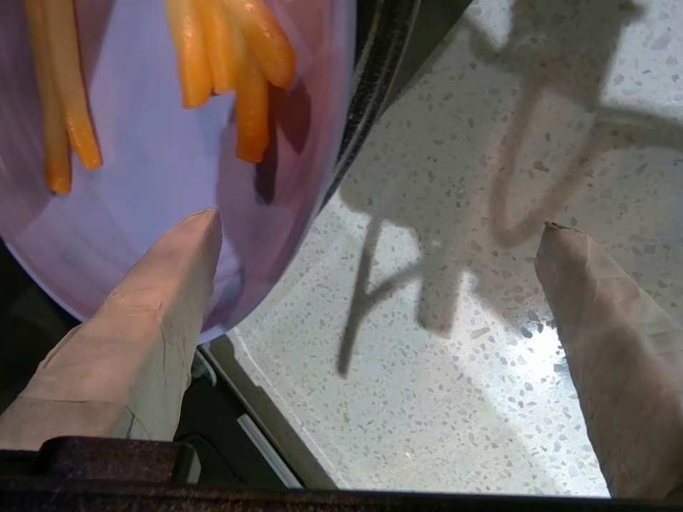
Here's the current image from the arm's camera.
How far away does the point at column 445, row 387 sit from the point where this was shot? 200mm
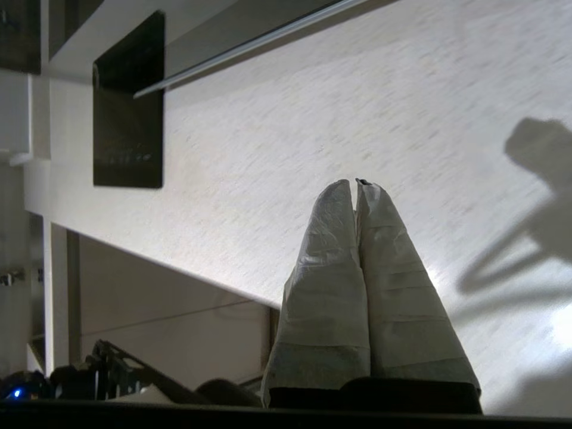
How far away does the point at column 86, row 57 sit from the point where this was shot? 356mm
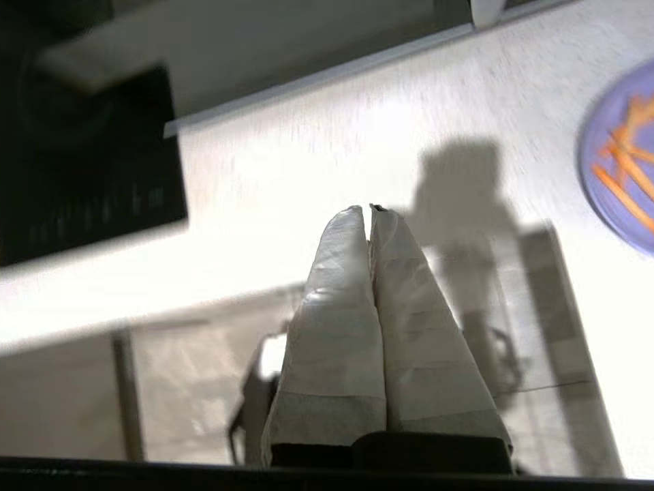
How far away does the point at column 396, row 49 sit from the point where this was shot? 442mm
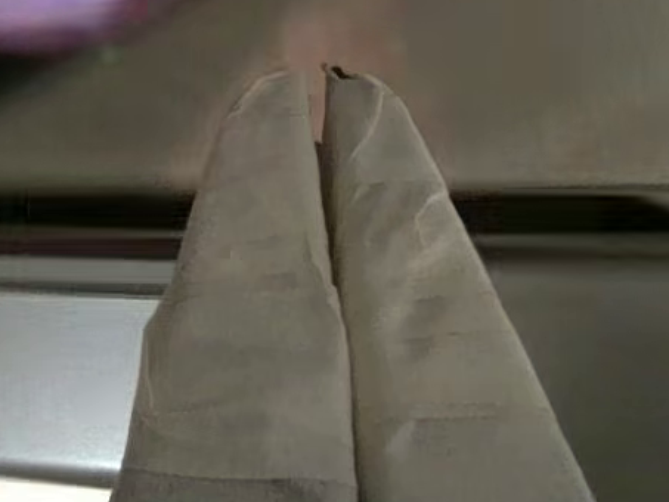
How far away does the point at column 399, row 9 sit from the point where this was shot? 388mm
